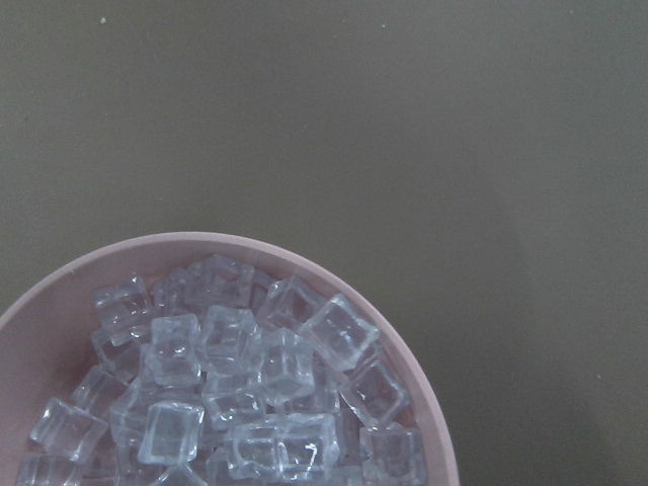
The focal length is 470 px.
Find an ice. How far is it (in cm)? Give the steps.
Location: (68, 432)
Edges: (41, 419), (94, 445)
Size in pixels = √((94 − 41)² + (445 − 419)²) = 59 px
Physical size ≈ 2.8 cm
Distance = focal length × physical size / size in pixels = 470 × 2.8 / 59 = 22.3 cm
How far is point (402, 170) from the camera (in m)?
0.280
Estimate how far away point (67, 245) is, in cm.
28.5
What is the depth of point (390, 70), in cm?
28.6
